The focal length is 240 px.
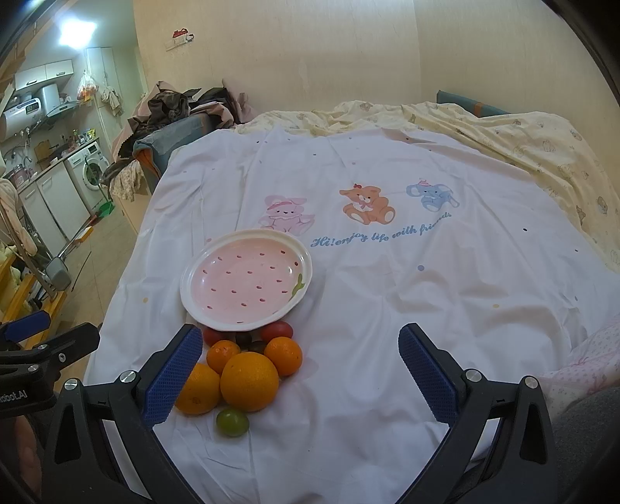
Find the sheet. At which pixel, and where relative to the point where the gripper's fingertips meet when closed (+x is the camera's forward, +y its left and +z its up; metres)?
[388,291], offset (0.179, -0.117, -0.008)

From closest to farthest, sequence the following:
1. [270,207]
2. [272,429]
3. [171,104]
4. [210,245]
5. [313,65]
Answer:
[272,429] → [210,245] → [270,207] → [171,104] → [313,65]

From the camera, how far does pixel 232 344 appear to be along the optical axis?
0.255m

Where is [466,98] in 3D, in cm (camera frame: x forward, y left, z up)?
(88.9, -95.4, 91.9)

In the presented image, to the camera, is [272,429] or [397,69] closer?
[272,429]

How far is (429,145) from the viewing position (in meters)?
0.684

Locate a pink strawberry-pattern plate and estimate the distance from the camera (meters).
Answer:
(216, 314), 0.307 meters

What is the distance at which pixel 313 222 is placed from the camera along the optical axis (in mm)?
440

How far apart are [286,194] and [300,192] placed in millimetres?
32

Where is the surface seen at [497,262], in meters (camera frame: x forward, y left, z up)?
(0.286, -0.313, -0.007)

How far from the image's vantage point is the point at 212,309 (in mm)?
317

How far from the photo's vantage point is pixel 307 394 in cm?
20.8

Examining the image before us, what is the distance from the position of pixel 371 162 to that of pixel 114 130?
318.6 cm

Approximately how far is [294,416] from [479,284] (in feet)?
0.977

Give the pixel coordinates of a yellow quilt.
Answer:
(523,135)

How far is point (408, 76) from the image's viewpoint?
1.295 meters

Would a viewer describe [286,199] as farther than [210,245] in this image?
Yes

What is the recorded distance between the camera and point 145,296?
1.013 feet

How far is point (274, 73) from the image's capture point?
1.265 metres

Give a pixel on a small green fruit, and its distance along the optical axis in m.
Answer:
(231, 422), 0.177 m

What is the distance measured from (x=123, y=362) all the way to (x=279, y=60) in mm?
1785
